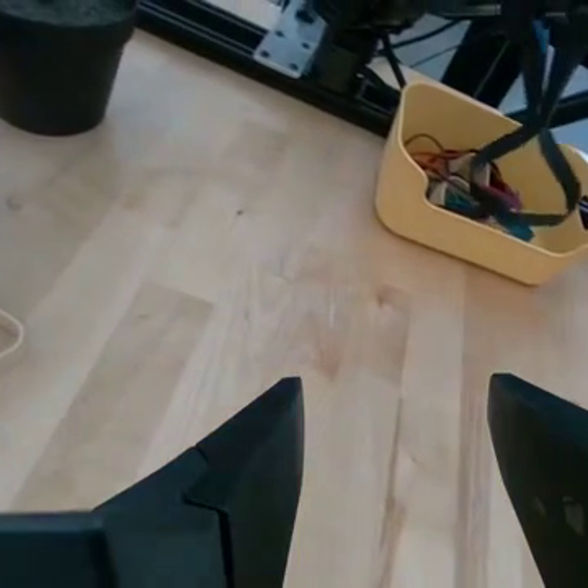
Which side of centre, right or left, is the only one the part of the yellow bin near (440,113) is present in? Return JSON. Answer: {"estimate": "right"}
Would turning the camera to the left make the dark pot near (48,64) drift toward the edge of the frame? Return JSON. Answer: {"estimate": "no"}
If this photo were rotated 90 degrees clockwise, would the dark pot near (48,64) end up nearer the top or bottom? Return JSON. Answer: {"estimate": "top"}
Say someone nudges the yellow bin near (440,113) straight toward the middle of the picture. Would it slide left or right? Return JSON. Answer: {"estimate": "left"}
